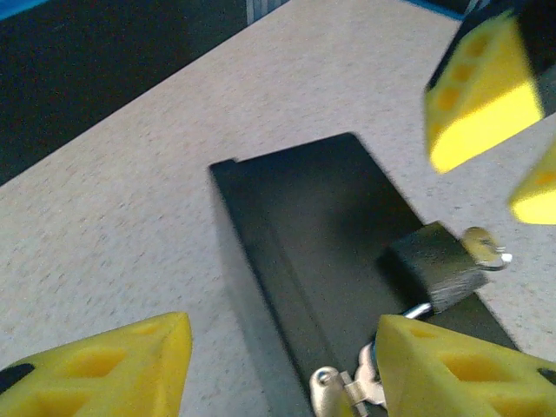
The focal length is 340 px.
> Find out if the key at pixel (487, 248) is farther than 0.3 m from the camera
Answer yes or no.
no
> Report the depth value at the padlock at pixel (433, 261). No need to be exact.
about 13 cm
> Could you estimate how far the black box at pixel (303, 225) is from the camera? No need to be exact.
about 15 cm
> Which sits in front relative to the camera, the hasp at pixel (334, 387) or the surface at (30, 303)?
the hasp at pixel (334, 387)
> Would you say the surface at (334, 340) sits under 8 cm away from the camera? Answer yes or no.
no
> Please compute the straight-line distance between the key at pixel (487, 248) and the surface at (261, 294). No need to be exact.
about 10 cm
